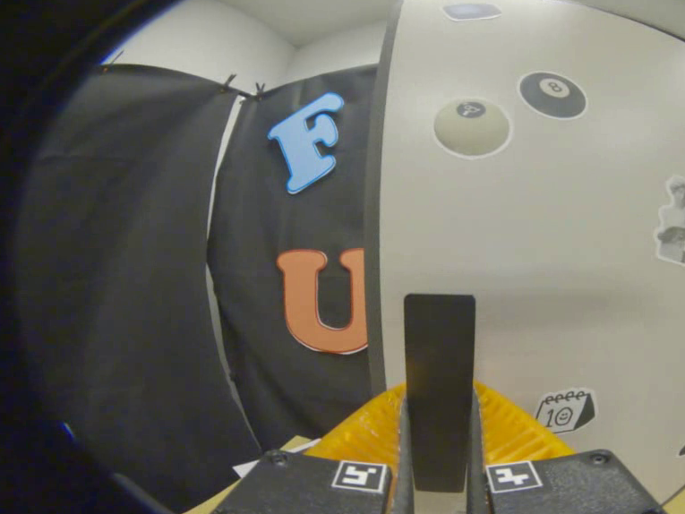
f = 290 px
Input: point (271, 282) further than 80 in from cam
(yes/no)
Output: no
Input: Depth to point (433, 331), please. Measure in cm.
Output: Approximately 12 cm.
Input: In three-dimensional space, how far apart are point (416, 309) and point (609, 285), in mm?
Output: Roughly 116 mm.
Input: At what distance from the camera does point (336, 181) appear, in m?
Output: Roughly 0.81 m.
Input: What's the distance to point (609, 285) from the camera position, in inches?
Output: That's 4 in.
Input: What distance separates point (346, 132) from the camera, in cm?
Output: 81 cm.
